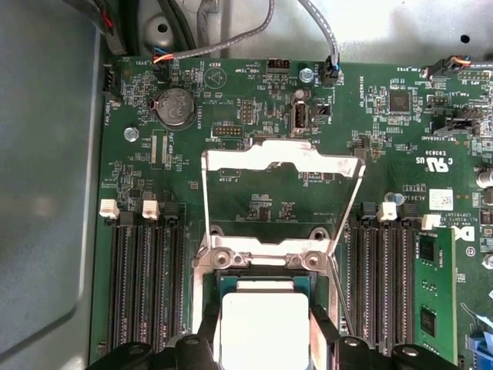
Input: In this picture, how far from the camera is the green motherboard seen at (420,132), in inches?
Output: The camera is 6.6 in from the green motherboard seen at (420,132).
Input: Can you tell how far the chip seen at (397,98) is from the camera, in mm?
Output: Its depth is about 168 mm.
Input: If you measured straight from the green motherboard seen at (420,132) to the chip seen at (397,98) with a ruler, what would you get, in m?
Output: Around 0.023 m, point to point.
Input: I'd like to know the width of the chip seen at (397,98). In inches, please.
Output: Something like 0.4 in.
